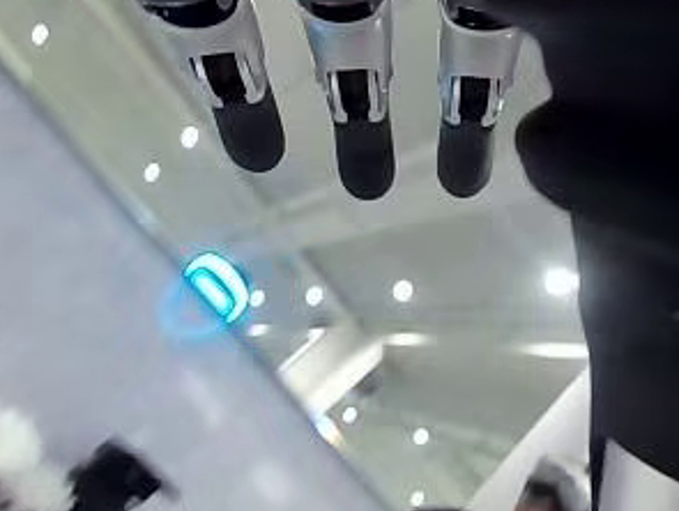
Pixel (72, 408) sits 25 in from the camera.
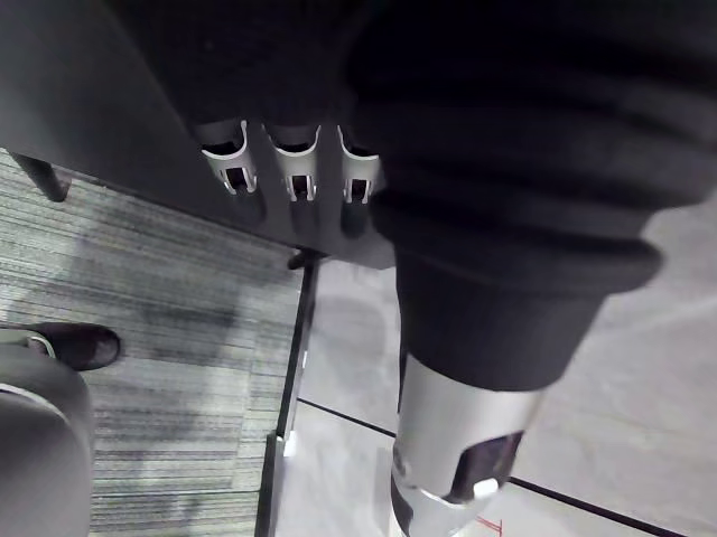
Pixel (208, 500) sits 23 in from the camera.
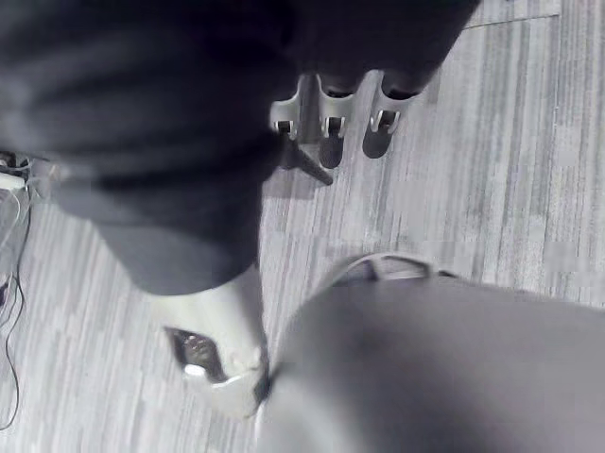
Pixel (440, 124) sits 26 in from the camera.
